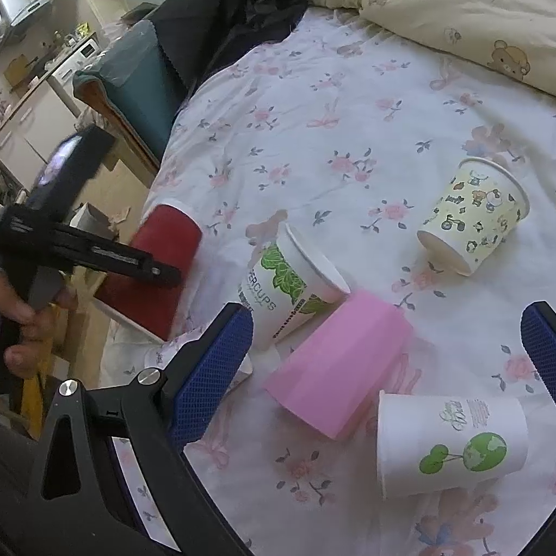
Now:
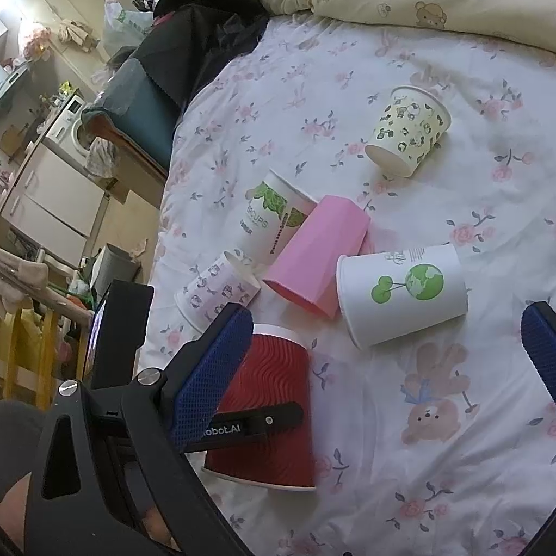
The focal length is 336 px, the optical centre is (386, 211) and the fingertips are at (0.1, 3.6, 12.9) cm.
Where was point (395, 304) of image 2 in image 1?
[443, 472]
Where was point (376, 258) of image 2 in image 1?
[425, 405]
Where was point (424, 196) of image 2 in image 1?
[479, 304]
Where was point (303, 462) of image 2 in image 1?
out of view
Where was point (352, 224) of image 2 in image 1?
[390, 341]
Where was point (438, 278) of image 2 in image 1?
[501, 451]
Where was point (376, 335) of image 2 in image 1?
[408, 490]
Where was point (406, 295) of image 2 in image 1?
[459, 466]
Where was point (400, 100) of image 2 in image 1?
[478, 180]
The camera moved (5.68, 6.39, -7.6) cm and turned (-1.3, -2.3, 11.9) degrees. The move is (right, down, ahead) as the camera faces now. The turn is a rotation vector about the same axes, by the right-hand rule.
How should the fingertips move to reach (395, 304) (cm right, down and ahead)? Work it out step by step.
Same point in image 1: (443, 472)
Lens distortion: too large to triangulate
Depth by eye ≈ 20.8 cm
Right of the camera = (x - centre x) × depth / focal length = (395 - 386) × 20.8 / 336 = 0.6 cm
Down from the camera = (y - centre y) × depth / focal length = (304 - 211) × 20.8 / 336 = 5.8 cm
Offset = (right, down, depth) - fingertips = (0.6, 5.8, 20.8) - (0.1, 3.6, 12.9) = (0.5, 2.2, 7.9) cm
Between the fingers? no
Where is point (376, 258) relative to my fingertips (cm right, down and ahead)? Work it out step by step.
Same point in image 1: (425, 405)
Lens distortion: too large to triangulate
Depth by eye ≈ 22.7 cm
Right of the camera = (x - centre x) × depth / focal length = (376 - 386) × 22.7 / 336 = -0.7 cm
Down from the camera = (y - centre y) × depth / focal length = (258 - 211) × 22.7 / 336 = 3.2 cm
Offset = (right, down, depth) - fingertips = (-0.7, 3.2, 22.7) - (0.1, 3.6, 12.9) = (-0.8, -0.4, 9.8) cm
Between the fingers? no
